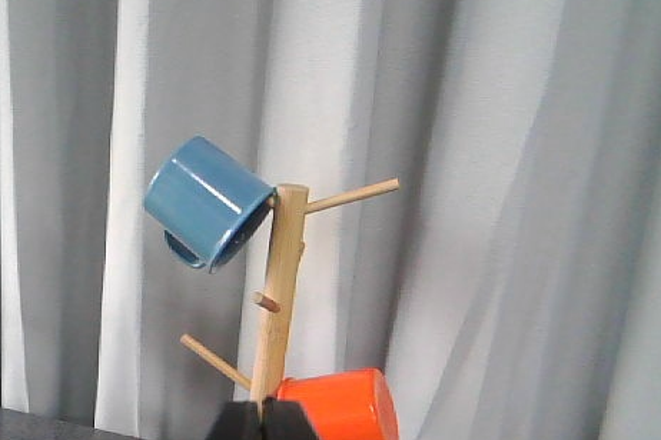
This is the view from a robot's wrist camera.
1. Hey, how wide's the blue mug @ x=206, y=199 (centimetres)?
7.3 centimetres
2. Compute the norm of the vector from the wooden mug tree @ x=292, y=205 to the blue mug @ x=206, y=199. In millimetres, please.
56 millimetres
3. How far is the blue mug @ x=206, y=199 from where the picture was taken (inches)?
17.9 inches
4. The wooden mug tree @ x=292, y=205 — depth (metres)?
0.459 metres
